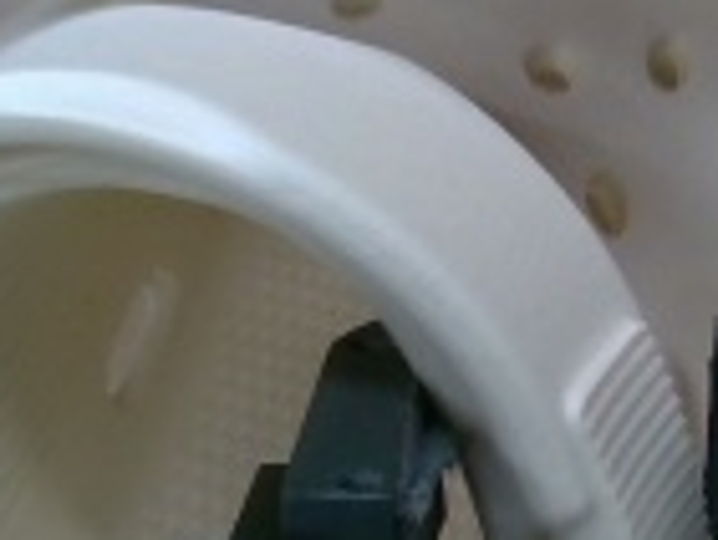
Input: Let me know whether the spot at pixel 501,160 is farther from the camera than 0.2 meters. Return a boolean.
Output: false
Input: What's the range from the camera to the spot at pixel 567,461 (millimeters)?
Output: 84 millimeters
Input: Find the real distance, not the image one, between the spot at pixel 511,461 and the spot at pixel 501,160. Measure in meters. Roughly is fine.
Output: 0.03 meters
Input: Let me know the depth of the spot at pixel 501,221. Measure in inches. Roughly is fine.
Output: 4 inches
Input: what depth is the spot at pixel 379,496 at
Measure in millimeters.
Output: 74 millimeters
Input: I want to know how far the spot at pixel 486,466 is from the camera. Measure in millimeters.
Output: 88 millimeters
